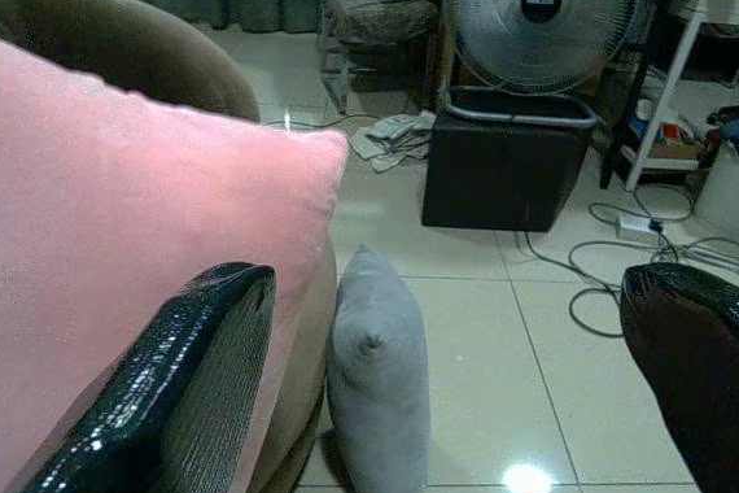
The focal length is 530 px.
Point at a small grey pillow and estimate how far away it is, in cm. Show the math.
Pixel: (376, 411)
Edge pixels: (327, 396), (428, 396)
Size in pixels = 428 - 327 = 101 px
Real size ≈ 14.5 cm
Distance = focal length · real size / size in pixels = 530 · 14.5 / 101 = 76.1 cm
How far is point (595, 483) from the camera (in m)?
0.907
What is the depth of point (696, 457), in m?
0.085
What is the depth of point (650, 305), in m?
0.094
